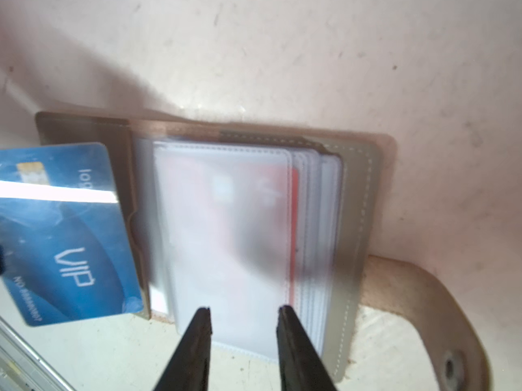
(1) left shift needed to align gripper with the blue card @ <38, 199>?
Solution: yes
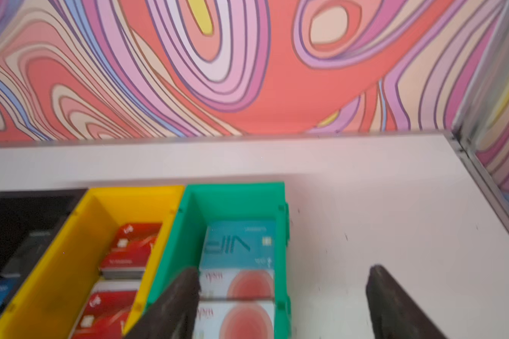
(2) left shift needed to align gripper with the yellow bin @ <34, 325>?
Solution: yes
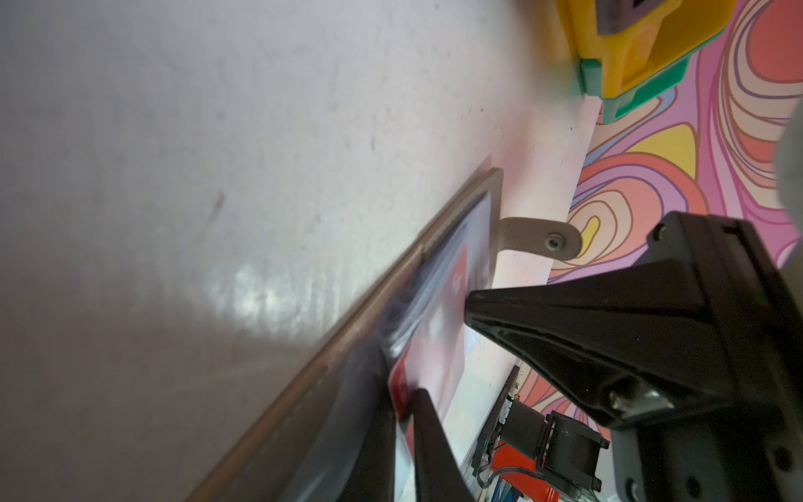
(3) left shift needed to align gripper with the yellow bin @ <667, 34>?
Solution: no
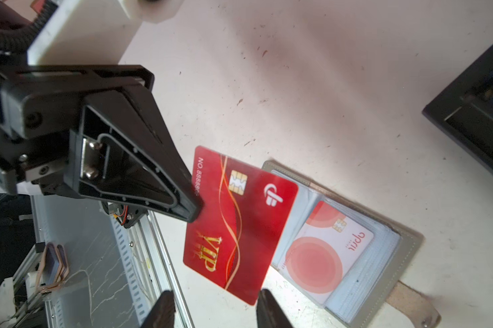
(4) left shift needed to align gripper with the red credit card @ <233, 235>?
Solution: no
